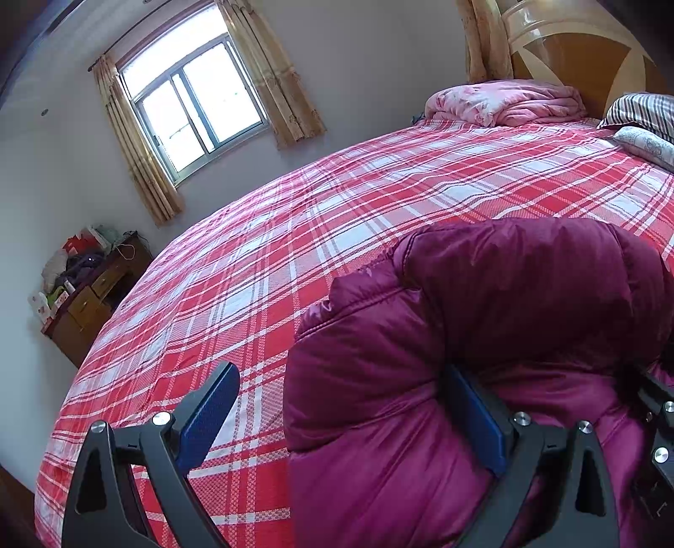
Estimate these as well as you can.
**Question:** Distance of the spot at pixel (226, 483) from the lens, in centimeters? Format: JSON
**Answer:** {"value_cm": 12.0}

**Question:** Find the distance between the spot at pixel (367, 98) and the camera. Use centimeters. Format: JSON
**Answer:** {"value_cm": 154.5}

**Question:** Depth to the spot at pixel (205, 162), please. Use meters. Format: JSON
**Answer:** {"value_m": 1.696}

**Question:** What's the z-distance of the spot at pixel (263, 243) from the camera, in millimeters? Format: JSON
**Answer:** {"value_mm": 440}

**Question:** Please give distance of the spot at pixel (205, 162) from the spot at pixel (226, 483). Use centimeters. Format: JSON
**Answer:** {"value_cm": 219.2}

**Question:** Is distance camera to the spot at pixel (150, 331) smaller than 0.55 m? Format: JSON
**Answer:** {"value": true}

